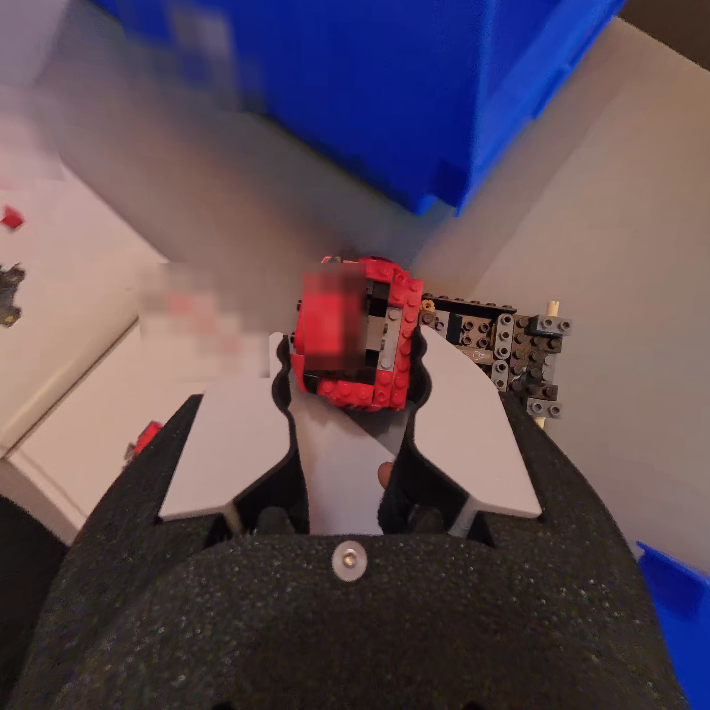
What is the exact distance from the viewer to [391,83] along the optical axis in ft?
0.310

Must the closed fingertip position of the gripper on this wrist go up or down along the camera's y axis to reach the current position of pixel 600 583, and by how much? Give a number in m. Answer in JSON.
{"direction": "down", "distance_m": 0.048}

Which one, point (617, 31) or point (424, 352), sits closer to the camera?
point (424, 352)

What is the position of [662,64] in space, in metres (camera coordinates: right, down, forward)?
(0.182, -0.172, 0.177)

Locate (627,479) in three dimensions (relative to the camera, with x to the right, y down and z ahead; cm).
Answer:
(13.6, 6.3, 14.9)

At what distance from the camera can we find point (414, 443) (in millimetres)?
74

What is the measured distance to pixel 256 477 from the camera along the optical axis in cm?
6.7

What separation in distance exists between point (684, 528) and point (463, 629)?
7.28 inches

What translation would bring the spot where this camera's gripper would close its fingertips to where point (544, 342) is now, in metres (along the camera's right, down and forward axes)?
(0.094, 0.003, 0.002)

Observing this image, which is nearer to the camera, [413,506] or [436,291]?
[413,506]

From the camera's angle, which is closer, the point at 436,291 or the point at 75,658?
the point at 75,658

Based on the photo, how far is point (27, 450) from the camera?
0.493 feet

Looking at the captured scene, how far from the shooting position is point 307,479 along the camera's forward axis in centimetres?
14.9

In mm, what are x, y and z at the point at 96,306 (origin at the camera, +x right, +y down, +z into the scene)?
(-135, -25, 155)

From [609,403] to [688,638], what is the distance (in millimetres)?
91

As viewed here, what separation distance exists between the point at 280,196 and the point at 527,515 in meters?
0.181

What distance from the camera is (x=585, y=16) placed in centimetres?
11.3

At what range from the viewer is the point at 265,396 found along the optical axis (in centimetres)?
8.9

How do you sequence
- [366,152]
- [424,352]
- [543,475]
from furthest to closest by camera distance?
[366,152], [424,352], [543,475]

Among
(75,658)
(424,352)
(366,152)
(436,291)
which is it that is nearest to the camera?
(75,658)

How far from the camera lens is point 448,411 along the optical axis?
0.275ft

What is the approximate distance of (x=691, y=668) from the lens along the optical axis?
9.2 centimetres

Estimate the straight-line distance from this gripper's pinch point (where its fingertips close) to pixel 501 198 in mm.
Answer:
117

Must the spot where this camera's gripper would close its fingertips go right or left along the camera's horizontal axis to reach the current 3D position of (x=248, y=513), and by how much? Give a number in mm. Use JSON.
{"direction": "left", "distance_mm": 22}

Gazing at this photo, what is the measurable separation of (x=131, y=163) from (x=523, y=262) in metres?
0.229

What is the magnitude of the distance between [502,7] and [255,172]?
17.7 centimetres
